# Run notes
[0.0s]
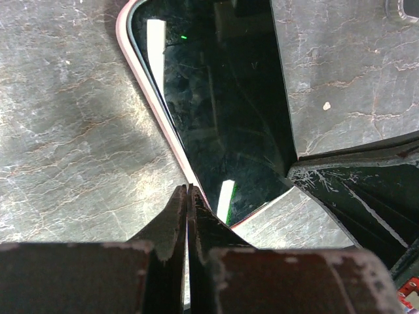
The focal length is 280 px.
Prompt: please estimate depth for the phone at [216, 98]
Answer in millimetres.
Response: ~157 millimeters

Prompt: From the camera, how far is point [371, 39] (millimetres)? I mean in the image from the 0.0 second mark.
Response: ~209 millimeters

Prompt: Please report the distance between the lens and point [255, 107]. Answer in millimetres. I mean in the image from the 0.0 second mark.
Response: ~171 millimeters

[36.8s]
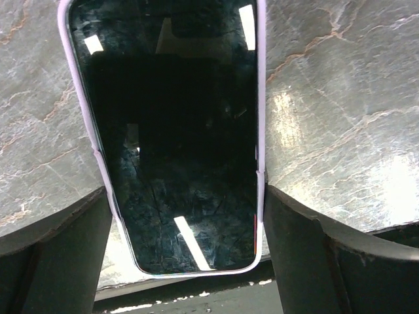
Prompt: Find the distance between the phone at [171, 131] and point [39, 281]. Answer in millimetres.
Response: ~74 millimeters

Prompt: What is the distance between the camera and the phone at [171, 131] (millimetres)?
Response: ~124 millimeters

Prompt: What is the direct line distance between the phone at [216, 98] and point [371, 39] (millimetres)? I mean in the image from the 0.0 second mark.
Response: ~134 millimeters

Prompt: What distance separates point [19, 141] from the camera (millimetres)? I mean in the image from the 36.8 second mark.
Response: ~134 millimeters

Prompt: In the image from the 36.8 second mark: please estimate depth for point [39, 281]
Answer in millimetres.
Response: ~74 millimeters

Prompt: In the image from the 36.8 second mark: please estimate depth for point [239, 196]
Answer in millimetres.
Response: ~141 millimeters

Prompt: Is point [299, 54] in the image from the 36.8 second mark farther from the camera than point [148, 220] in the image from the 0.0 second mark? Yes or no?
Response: no

